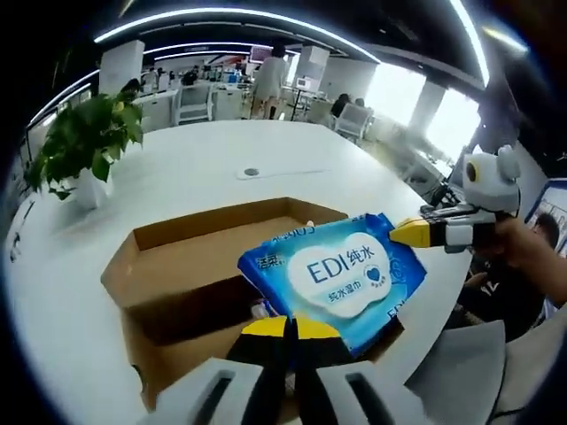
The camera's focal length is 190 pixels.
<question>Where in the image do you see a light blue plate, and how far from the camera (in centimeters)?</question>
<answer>Not in the image.</answer>
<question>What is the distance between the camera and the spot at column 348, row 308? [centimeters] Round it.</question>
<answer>About 13 cm.</answer>
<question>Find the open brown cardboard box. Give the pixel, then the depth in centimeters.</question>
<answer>column 168, row 257, 22 cm</answer>
